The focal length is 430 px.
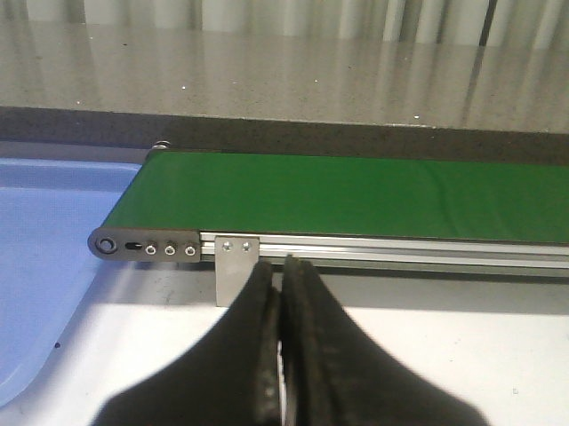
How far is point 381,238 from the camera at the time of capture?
1.088ft

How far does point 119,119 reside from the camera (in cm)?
48.9

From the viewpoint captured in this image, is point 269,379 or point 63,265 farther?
point 63,265

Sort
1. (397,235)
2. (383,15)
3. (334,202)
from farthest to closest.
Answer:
(383,15)
(334,202)
(397,235)

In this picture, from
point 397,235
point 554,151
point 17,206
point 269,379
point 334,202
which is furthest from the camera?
point 554,151

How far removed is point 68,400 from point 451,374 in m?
0.26

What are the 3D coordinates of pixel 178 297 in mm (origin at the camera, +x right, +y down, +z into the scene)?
(-89, 87, 364)

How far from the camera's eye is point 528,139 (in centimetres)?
50.1

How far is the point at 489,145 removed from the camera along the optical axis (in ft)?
1.66

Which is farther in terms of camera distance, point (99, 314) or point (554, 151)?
point (554, 151)

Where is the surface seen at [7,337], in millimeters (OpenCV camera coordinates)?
(-197, 103, 311)

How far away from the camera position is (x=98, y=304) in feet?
1.15

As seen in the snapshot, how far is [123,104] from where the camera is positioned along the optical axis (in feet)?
1.67

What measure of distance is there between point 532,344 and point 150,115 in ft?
1.39

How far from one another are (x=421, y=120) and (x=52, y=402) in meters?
0.45

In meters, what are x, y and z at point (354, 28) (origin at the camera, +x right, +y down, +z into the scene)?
(0.170, -0.405, 1.077)

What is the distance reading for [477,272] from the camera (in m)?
0.35

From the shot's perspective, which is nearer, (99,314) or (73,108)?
(99,314)

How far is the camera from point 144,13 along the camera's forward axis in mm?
1058

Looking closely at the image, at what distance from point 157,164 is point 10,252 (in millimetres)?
152

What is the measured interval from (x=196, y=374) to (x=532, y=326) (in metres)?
0.37

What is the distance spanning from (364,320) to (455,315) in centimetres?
7.8

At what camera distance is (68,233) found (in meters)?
0.43
